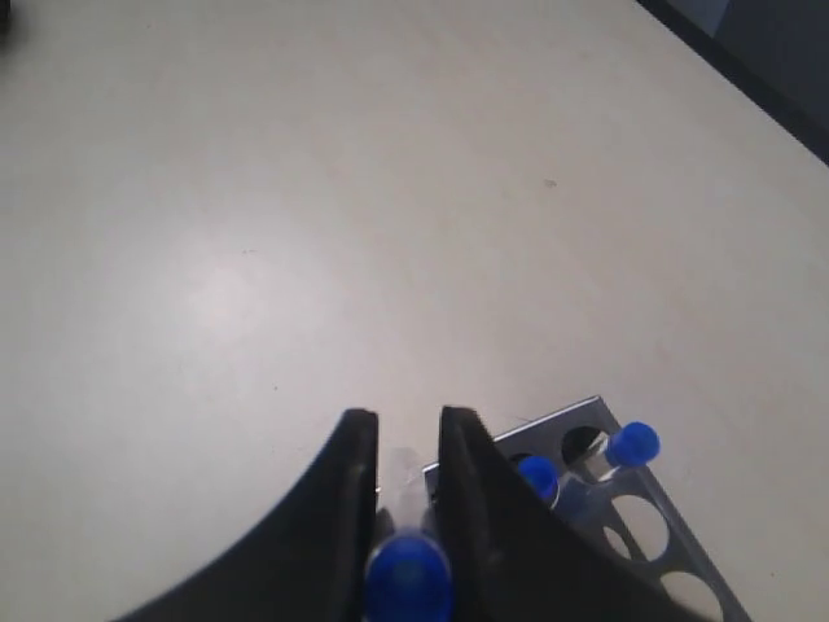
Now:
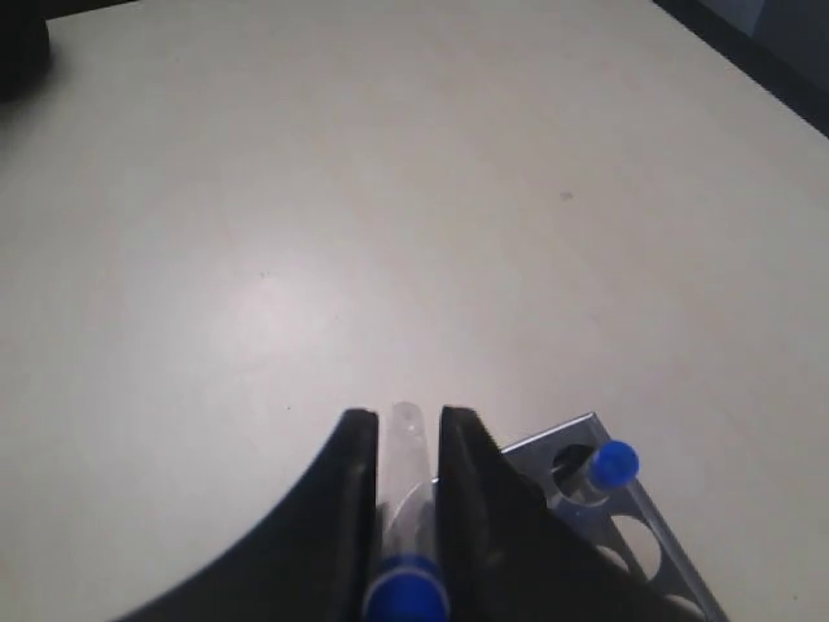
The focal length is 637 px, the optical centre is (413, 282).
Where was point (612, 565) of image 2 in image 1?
on the gripper
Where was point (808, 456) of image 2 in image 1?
[784, 442]
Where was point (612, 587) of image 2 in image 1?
on the gripper
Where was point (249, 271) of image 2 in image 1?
[230, 249]
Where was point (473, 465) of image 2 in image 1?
on the gripper
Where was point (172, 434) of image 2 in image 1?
[153, 415]
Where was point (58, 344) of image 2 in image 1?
[26, 319]
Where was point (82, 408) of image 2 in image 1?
[54, 387]
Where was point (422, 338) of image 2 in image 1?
[411, 322]
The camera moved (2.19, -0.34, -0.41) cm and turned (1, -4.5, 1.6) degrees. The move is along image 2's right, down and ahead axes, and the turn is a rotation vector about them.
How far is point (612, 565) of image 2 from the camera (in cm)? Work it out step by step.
In image 1: it moves with the camera, so can't triangulate
Estimated depth ≈ 7.0 cm
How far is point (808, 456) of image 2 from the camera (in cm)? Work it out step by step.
In image 1: (784, 442)
Lens distortion: small
With the camera's turn undone = (784, 442) rotated by (-1, 4.5, -1.6) degrees = (861, 451)
Disparity in x = 861 − 808 = 53 px
Pixels from centre = 861 − 413 = 448 px
Depth = (focal length × move right − pixels from centre × move ahead) / disparity = (637 × 2.19 − 448 × (-0.41)) / 53 = (1395.03 − (-183.68)) / 53 = 1578.71 / 53 = 29.8 cm
